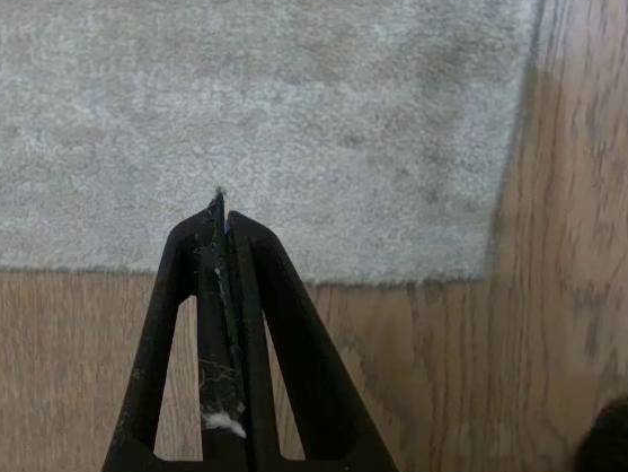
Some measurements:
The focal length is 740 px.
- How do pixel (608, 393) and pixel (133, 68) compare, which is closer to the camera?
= pixel (133, 68)
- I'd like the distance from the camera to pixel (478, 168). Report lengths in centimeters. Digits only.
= 51.1
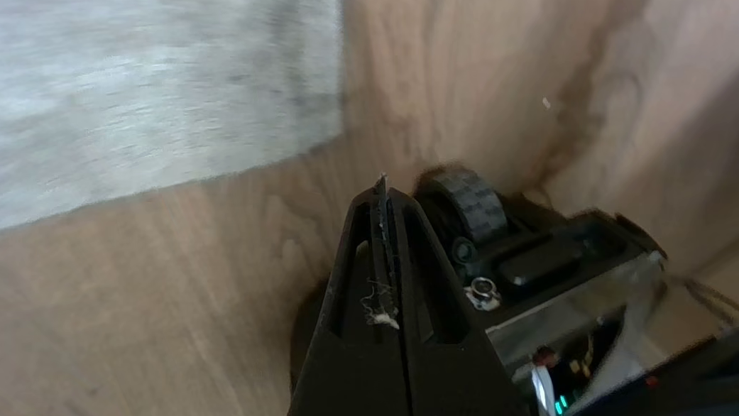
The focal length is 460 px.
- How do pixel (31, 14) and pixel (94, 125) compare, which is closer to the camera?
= pixel (31, 14)
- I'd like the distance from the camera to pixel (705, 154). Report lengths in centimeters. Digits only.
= 101.3
